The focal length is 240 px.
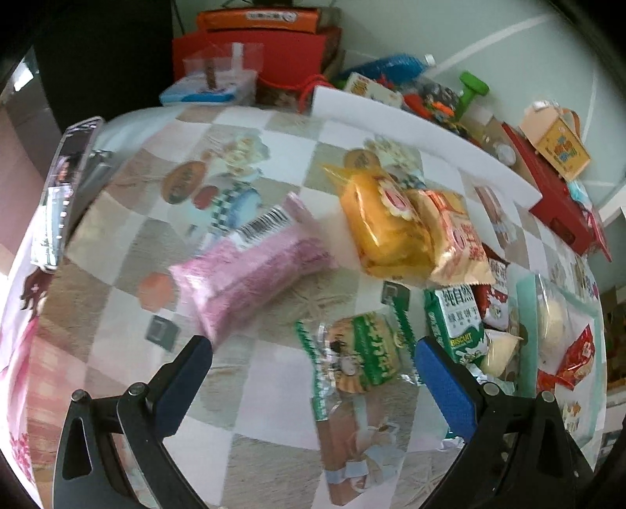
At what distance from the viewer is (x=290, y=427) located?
0.419 feet

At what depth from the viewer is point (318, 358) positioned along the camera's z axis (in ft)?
0.453

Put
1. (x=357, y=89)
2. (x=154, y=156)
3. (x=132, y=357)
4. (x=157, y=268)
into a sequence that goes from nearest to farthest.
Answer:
(x=132, y=357) < (x=157, y=268) < (x=154, y=156) < (x=357, y=89)

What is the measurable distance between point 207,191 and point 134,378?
16.1cm

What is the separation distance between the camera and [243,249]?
0.133 metres

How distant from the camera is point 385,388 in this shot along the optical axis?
0.146m

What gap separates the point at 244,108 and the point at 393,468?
0.388 m

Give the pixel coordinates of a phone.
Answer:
(63, 192)

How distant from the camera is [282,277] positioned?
13.8 cm

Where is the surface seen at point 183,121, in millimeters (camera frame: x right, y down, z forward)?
(-150, -172, 212)

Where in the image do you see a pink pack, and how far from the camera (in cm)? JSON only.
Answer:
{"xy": [250, 270], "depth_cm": 13.0}

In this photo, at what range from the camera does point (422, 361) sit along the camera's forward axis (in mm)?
95

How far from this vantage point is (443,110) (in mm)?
358

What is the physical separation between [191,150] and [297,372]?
22.4 cm

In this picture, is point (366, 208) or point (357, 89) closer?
point (366, 208)

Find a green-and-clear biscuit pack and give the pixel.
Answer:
(356,356)

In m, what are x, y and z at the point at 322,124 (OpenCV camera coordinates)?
(0.012, -0.167, 0.241)

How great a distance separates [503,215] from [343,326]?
27.9 centimetres

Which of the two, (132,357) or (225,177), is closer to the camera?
(132,357)

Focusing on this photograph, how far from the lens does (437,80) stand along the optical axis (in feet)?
1.237
